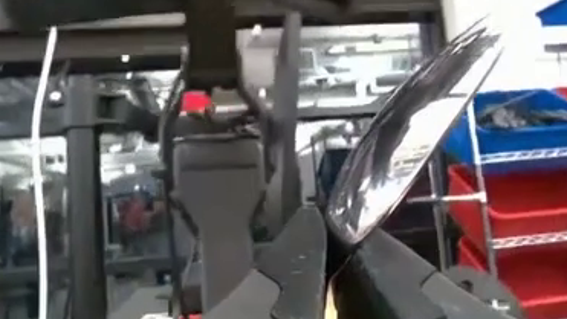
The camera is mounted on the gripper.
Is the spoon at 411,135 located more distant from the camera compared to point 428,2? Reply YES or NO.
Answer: NO.
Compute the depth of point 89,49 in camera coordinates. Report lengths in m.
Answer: About 2.808 m.
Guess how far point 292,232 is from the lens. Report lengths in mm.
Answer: About 87 mm.
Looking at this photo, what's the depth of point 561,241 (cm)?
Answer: About 194.4 cm.
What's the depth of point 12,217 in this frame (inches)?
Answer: About 116.5 in.
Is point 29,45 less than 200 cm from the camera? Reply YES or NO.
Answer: NO.
